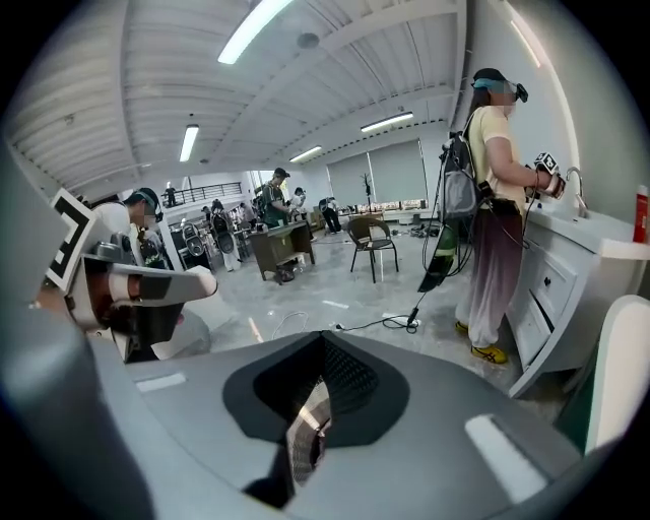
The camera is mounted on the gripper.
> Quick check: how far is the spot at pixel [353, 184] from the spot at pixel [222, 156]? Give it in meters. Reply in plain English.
The spot at pixel [353, 184] and the spot at pixel [222, 156] sit about 3.85 m from each other.
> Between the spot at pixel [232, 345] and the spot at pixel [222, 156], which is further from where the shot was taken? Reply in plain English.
Comparing the spot at pixel [232, 345] and the spot at pixel [222, 156], the more distant object is the spot at pixel [222, 156].
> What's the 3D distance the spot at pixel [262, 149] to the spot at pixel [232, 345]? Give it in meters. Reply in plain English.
Measured point to point, the spot at pixel [262, 149] and the spot at pixel [232, 345] are 4.52 m apart.
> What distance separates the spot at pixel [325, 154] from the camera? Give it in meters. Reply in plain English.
Along the camera's viewing axis, the spot at pixel [325, 154] is 4.49 m out.
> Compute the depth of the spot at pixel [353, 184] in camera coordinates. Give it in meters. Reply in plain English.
The range from the camera to the spot at pixel [353, 184] is 4.58 m.
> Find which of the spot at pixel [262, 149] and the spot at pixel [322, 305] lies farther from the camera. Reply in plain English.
As for the spot at pixel [262, 149] and the spot at pixel [322, 305], the farther away is the spot at pixel [262, 149].
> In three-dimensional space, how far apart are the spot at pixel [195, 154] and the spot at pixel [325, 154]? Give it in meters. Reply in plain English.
In the real scene, the spot at pixel [195, 154] and the spot at pixel [325, 154] are separated by 3.75 m, point to point.
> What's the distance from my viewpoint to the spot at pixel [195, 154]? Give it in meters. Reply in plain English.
The depth at the spot at pixel [195, 154] is 2.49 m.
